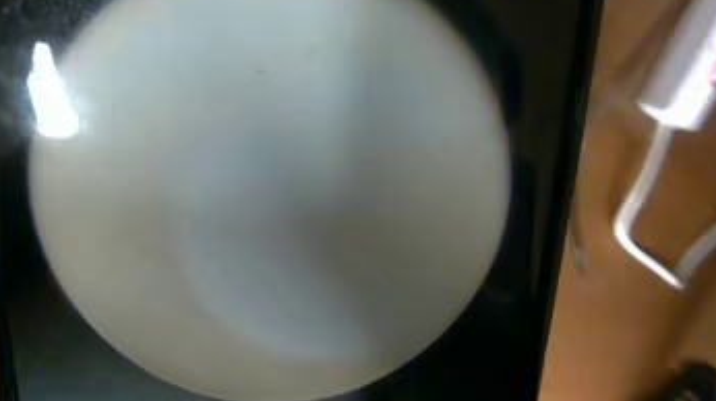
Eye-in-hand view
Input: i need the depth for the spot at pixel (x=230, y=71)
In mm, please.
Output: ~77 millimeters
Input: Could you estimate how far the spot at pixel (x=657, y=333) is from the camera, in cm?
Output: ~80.8 centimeters
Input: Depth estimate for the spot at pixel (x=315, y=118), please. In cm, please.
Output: ~8.0 centimeters
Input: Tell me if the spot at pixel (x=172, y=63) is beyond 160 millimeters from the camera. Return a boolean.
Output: False
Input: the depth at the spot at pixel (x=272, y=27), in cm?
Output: ~7.6 centimeters
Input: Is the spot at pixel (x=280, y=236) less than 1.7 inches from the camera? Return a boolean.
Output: False
